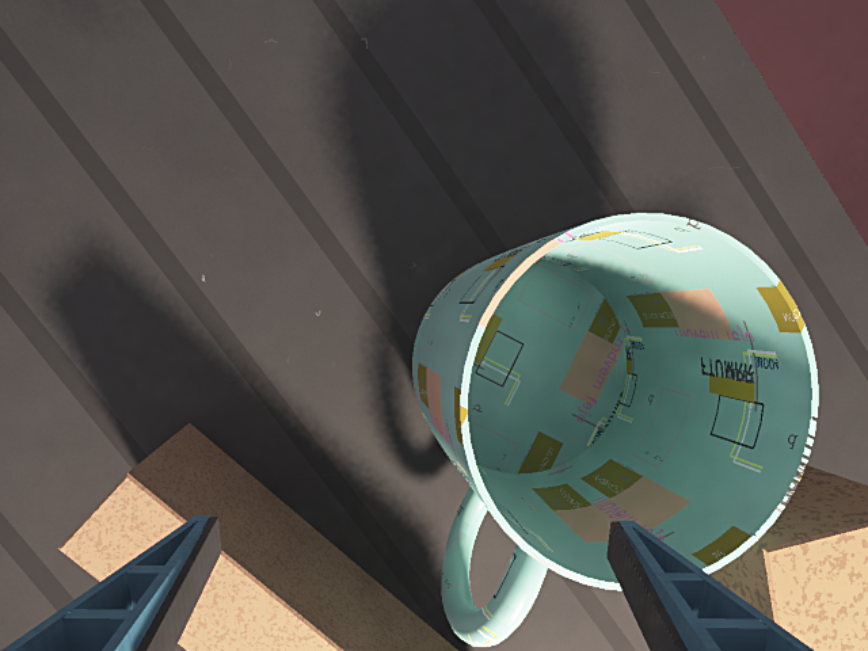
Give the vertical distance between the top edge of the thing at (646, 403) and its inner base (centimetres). 10
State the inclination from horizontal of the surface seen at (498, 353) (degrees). 0
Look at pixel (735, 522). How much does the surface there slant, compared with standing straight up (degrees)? 0
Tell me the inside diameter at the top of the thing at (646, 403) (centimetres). 9
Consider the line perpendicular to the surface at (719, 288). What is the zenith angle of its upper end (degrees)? 90
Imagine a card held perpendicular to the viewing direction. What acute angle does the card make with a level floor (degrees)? 10
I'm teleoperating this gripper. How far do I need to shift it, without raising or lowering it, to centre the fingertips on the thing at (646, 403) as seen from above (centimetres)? 7
